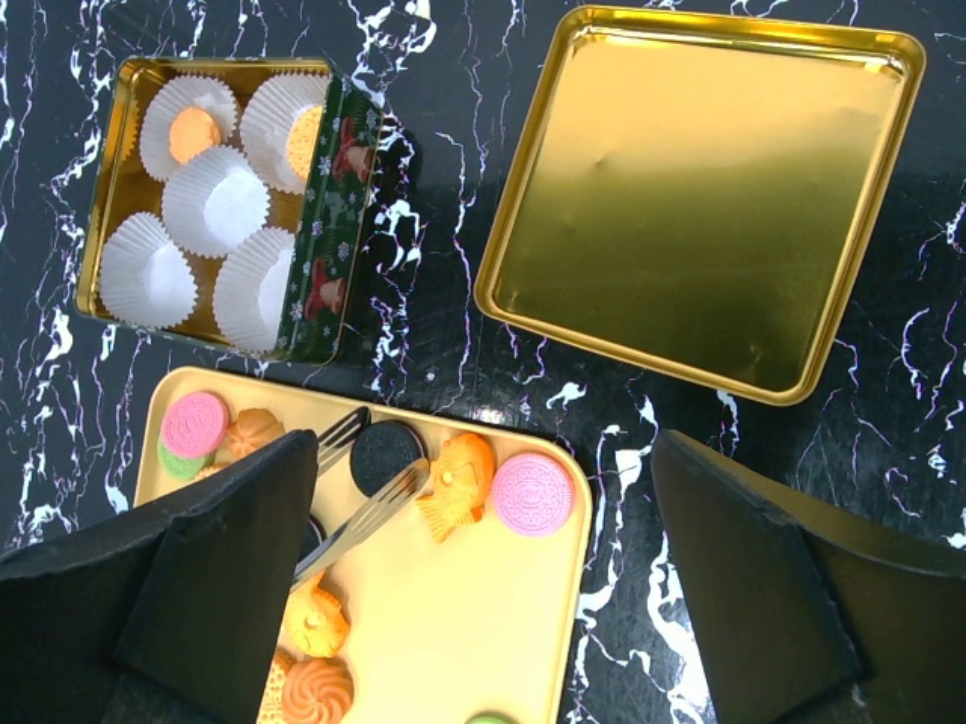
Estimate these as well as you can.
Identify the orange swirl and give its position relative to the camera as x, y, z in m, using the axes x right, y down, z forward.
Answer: [-0.098, 0.187, 0.335]
